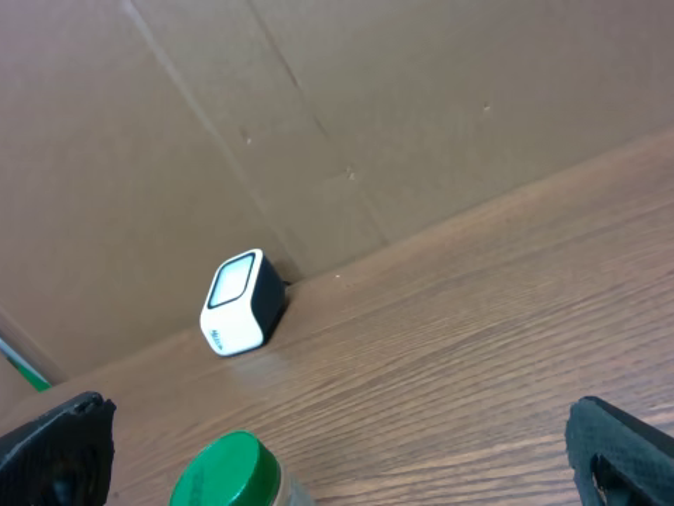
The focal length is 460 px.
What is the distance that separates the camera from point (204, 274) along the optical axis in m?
0.756

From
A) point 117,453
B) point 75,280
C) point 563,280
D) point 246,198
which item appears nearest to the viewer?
point 563,280

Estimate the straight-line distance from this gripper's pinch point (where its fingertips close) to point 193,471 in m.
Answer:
0.248

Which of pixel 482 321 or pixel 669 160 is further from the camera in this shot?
pixel 669 160

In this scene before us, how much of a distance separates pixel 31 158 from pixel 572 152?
777 mm

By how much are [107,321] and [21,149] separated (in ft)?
1.082

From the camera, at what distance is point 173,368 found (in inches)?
27.17

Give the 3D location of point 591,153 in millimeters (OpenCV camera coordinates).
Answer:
(314, -122, 548)

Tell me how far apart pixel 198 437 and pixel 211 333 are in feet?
0.474

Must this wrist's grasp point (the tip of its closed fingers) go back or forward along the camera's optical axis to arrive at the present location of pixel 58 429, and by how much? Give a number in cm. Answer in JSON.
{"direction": "back", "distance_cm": 1.9}

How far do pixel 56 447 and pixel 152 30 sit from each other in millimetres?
617

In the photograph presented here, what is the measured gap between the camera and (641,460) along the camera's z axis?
0.241 feet

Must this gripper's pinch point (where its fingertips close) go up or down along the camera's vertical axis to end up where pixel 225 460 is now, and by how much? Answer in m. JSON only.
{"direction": "down", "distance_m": 0.096}

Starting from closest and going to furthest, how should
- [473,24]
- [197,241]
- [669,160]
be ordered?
[669,160] → [473,24] → [197,241]

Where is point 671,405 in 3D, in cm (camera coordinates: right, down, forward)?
(19.3, 8.8, 25.4)

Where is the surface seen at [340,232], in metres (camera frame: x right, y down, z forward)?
(0.006, -0.030, 0.666)

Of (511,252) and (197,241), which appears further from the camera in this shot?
(197,241)

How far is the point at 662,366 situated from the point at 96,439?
0.316m

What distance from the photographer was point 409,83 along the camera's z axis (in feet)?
1.801

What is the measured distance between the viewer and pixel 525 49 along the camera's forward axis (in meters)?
0.507

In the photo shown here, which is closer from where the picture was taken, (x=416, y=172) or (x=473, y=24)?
(x=473, y=24)

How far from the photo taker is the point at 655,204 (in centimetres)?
41.1

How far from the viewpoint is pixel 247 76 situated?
0.580 m

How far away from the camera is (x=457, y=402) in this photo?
1.119ft

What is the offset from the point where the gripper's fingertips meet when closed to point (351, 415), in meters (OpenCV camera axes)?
(0.010, 0.106, 0.299)

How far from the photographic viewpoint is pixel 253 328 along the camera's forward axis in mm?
581

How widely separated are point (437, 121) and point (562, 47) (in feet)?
0.519
